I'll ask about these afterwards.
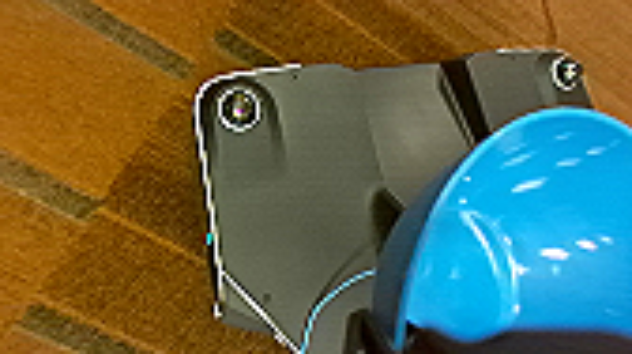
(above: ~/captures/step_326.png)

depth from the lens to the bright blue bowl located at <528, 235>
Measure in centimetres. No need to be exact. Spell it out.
Nineteen centimetres.

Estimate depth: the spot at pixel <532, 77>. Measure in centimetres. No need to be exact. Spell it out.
Fifty-eight centimetres.

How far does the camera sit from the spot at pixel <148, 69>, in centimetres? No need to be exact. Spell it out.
Sixty-eight centimetres.

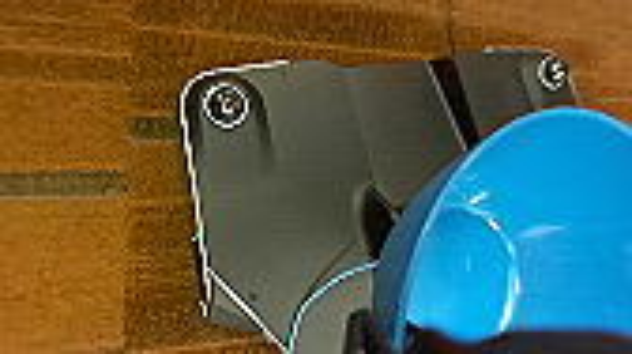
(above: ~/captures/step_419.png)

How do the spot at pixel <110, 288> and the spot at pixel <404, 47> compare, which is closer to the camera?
The spot at pixel <110, 288>.

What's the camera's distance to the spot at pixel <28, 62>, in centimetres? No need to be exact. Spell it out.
Sixty-three centimetres.

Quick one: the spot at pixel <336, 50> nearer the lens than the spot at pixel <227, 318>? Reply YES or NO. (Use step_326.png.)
NO.

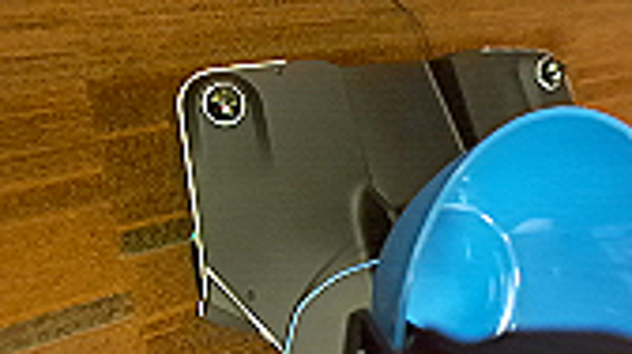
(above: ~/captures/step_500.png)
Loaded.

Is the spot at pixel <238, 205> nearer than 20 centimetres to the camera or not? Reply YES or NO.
NO.

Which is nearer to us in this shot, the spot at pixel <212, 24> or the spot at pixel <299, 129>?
The spot at pixel <299, 129>.

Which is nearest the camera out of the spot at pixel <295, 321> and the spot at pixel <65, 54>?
The spot at pixel <295, 321>.

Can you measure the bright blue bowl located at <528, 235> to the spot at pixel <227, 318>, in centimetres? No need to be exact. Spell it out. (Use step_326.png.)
Thirty-two centimetres.

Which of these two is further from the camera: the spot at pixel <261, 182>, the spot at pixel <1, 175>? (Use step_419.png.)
The spot at pixel <1, 175>.

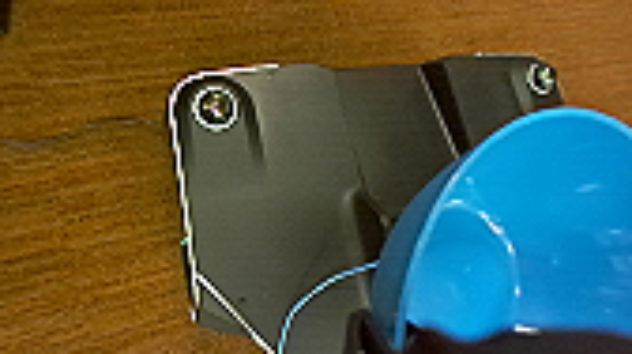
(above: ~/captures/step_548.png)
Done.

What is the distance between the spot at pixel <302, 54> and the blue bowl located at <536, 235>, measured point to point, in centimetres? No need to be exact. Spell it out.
Forty-nine centimetres.

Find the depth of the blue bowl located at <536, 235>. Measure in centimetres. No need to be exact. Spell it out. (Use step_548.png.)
Nineteen centimetres.

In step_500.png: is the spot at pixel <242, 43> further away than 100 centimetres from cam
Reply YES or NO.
NO.

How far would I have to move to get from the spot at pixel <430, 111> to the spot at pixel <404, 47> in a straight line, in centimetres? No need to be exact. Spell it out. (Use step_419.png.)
Thirty-six centimetres.

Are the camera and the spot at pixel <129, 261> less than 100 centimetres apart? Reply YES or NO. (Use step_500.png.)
YES.

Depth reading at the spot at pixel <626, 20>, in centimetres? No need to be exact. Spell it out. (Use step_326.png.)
One hundred seven centimetres.

